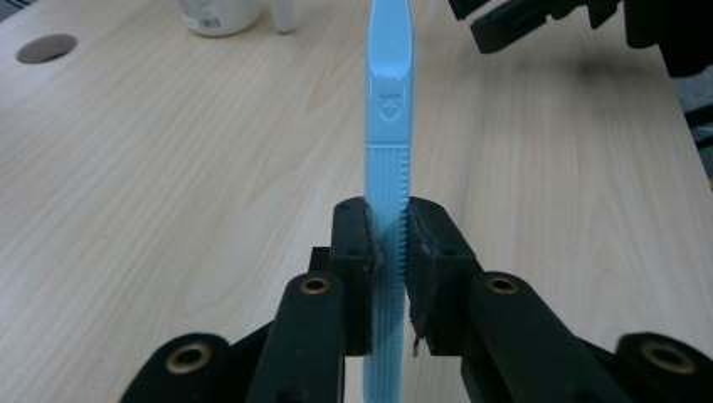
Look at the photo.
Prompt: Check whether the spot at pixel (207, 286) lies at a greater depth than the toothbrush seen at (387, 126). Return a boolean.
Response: true

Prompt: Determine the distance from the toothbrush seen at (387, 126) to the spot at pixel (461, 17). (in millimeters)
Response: 225mm

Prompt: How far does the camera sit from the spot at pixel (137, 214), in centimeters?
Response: 21.1cm

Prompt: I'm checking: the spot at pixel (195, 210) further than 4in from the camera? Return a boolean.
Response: true

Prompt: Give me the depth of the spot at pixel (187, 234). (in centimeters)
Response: 20.2cm

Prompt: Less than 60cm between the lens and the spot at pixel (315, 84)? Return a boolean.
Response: true

